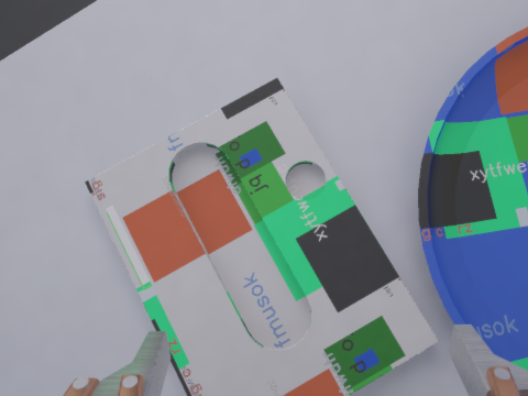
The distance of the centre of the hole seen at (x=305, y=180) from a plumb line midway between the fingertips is 7 centimetres.
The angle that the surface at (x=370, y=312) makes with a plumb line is 90 degrees.
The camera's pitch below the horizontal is 78 degrees.
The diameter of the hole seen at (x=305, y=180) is 2 centimetres.
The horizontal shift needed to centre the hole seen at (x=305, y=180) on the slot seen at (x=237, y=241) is 5 centimetres.
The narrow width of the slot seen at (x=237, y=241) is 3 centimetres.
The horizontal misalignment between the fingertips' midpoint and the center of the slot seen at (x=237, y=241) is 5 centimetres.
